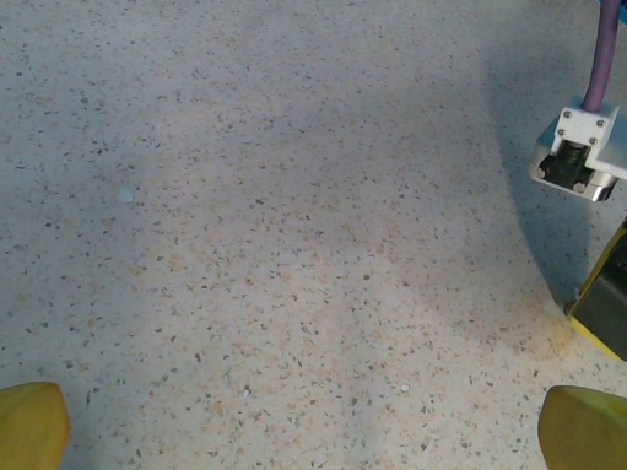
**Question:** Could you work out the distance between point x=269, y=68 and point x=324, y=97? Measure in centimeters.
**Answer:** 4.5 centimeters

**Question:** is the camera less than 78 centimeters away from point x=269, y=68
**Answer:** Yes

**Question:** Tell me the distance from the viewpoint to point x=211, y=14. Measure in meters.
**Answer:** 0.351 meters

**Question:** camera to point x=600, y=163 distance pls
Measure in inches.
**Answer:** 8.8 inches

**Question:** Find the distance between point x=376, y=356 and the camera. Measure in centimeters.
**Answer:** 24.7 centimeters

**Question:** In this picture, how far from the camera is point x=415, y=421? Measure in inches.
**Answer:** 9.3 inches

